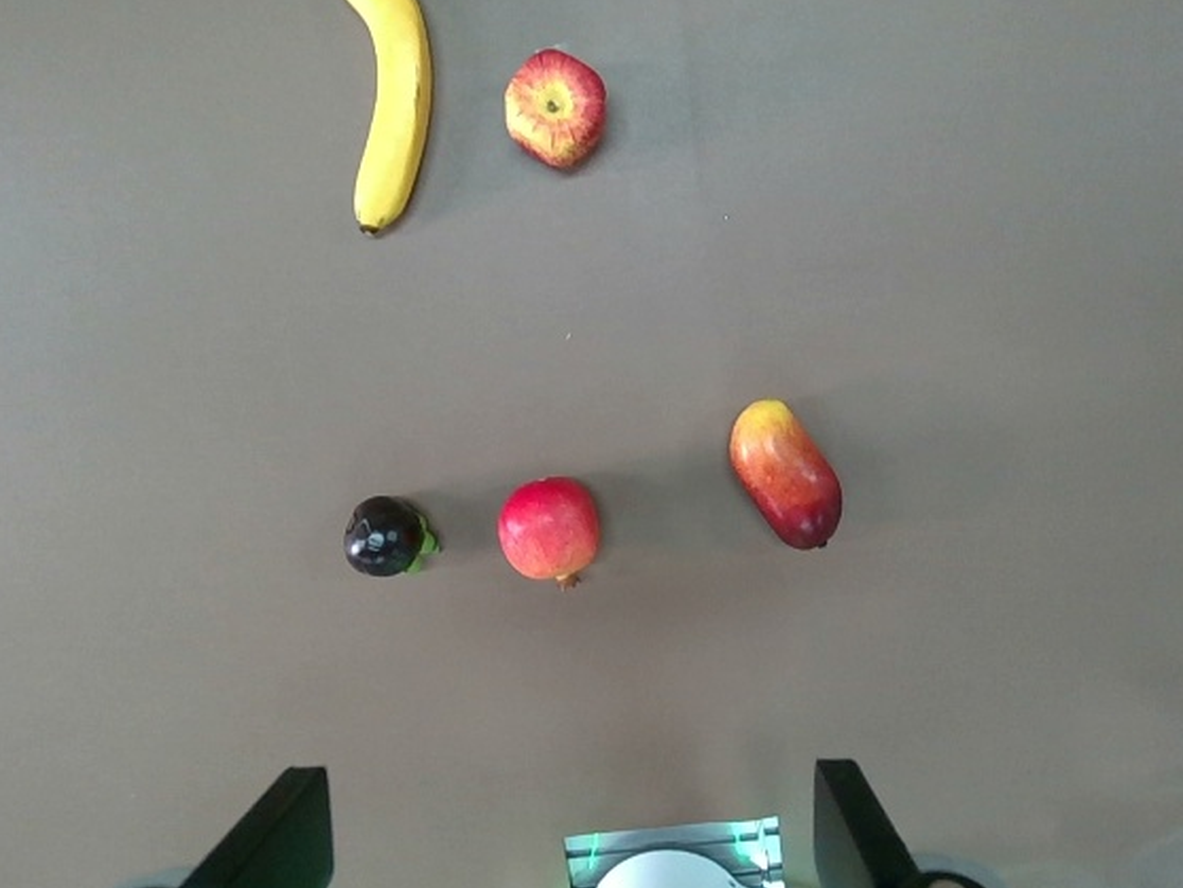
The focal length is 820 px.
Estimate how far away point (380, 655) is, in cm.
70.8
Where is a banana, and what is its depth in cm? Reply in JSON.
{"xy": [395, 111], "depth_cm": 56.8}
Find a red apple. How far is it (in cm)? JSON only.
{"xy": [554, 96], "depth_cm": 53.9}
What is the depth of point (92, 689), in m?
0.72
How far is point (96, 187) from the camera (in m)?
0.61
